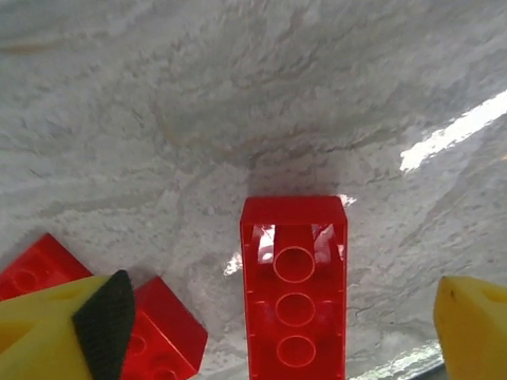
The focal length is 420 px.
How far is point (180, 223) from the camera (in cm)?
14.7
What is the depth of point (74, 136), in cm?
14.0
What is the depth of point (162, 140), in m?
0.140
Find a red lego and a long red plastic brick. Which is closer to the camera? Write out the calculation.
Red lego: pixel (294, 236), depth ≈ 12.2 cm
Long red plastic brick: pixel (44, 266), depth ≈ 14.3 cm
Compare the depths: 12.2 < 14.3
Closer: red lego
